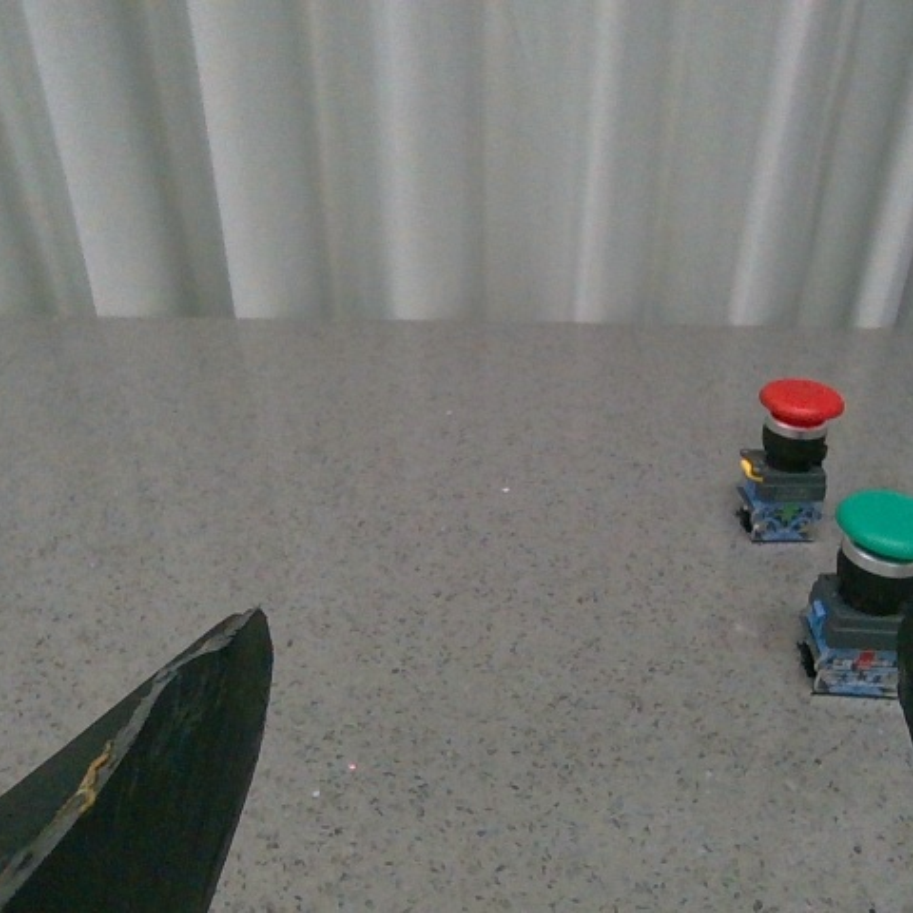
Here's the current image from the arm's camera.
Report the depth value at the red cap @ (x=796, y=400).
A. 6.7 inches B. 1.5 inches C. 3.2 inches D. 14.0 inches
D
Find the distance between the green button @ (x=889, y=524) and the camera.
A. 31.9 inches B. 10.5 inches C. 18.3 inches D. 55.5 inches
B
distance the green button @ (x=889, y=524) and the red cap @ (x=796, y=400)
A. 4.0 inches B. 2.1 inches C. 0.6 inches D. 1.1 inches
A
